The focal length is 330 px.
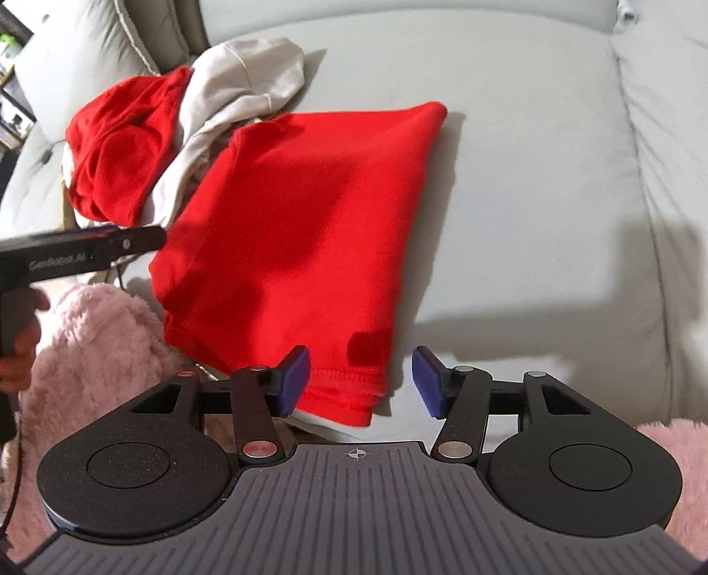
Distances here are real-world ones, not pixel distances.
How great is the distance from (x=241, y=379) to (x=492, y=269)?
202 millimetres

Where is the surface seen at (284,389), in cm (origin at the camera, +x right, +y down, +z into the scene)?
(-2.3, 3.2, 9.3)

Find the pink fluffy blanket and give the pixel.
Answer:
(98, 345)

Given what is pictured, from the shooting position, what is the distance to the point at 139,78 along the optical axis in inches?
11.70

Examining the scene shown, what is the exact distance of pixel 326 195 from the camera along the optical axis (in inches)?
9.54

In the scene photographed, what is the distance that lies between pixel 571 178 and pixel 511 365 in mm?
184

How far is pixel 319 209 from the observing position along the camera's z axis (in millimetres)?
240

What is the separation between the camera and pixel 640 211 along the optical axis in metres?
0.221

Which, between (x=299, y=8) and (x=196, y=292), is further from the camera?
(x=299, y=8)

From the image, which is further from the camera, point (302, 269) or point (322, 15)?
point (322, 15)

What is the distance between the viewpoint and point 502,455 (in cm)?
5.5

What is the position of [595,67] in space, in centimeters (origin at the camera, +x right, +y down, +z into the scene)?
(32.5, -30.1, 29.4)

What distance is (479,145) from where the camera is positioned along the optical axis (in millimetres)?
280

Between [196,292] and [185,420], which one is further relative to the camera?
[196,292]

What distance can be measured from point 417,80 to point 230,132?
8.96 inches

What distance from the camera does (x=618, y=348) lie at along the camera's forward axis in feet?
0.608

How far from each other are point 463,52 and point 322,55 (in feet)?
0.693

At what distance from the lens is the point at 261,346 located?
217 mm
